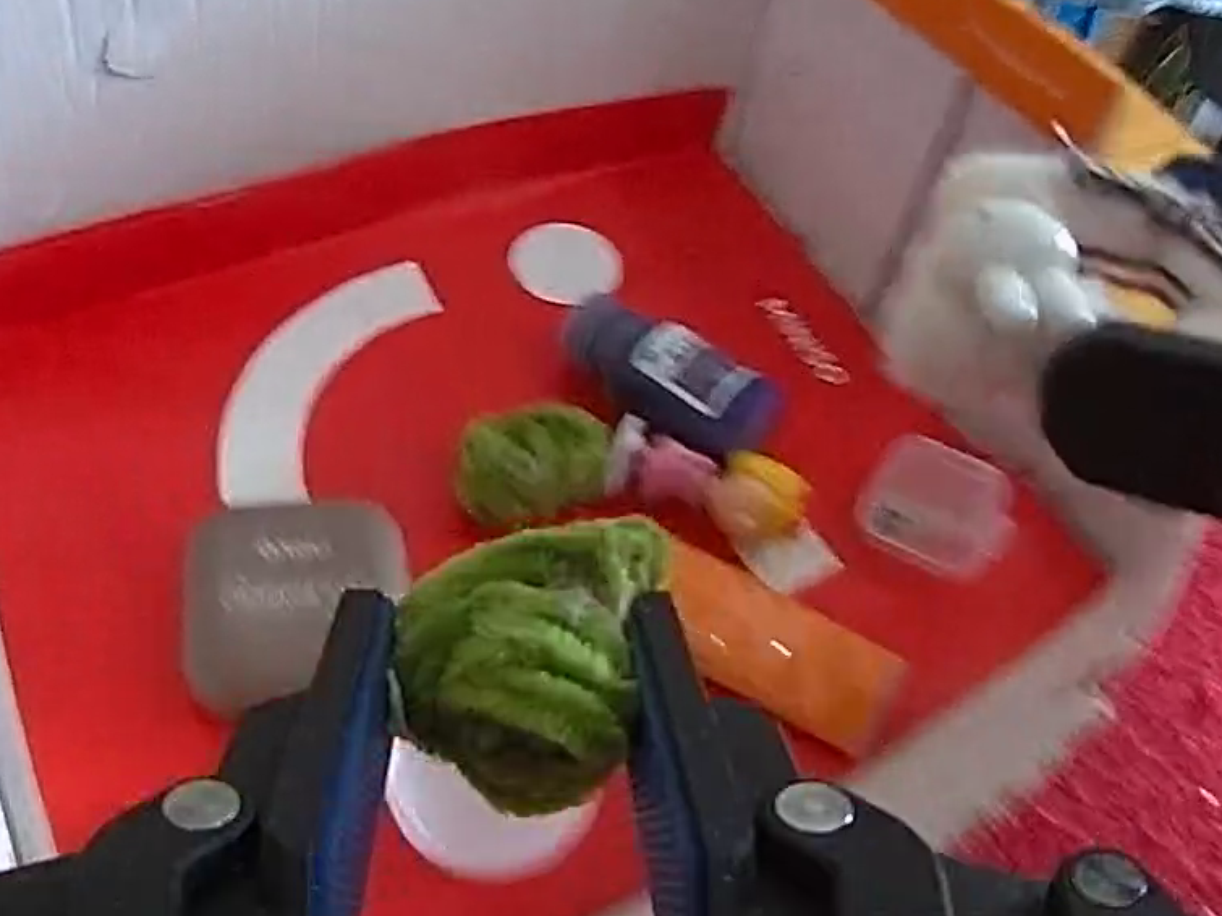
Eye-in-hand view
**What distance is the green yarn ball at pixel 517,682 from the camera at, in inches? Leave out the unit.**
3.9

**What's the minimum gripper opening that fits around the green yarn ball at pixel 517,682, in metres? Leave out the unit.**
0.028

